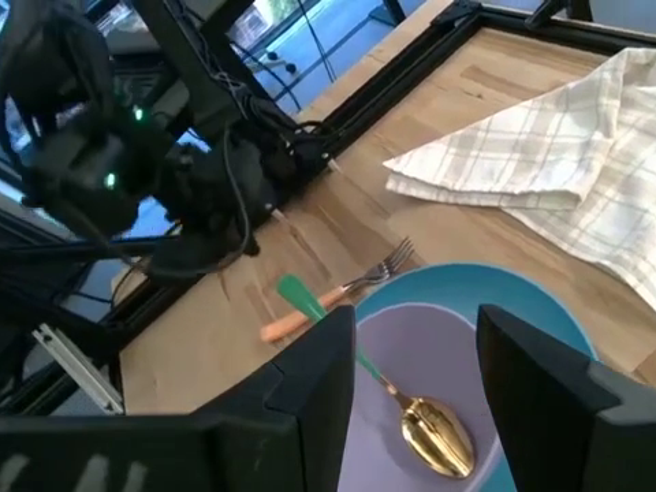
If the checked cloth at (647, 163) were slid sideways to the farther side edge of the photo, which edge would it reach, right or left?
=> Left
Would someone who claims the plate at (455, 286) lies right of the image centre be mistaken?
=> No
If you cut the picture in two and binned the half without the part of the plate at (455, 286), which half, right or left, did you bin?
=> Left
